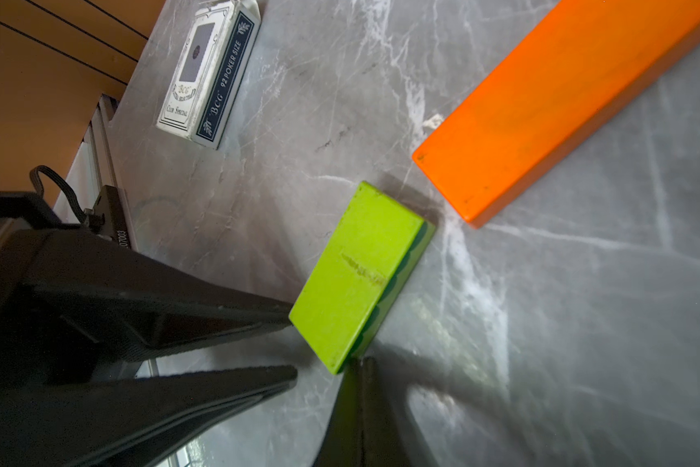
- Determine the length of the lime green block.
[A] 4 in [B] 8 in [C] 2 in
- C
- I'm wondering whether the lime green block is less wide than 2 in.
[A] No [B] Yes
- B
